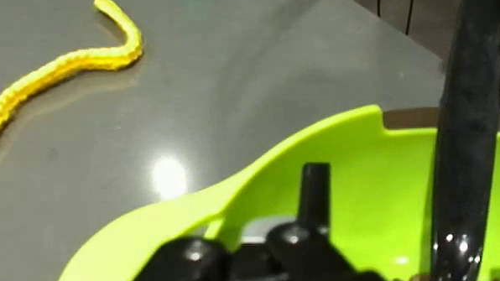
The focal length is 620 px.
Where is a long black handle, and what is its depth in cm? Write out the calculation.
Position in the image: (467, 127)
Opposite edges: (435, 143), (495, 150)
Size in pixels = √((495 − 435)² + (150 − 143)²) = 60 px
Physical size ≈ 2.2 cm
Depth = focal length × physical size / size in pixels = 620 × 2.2 / 60 = 22.7 cm
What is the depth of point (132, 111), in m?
0.346
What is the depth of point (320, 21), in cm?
40.8
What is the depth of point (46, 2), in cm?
40.7
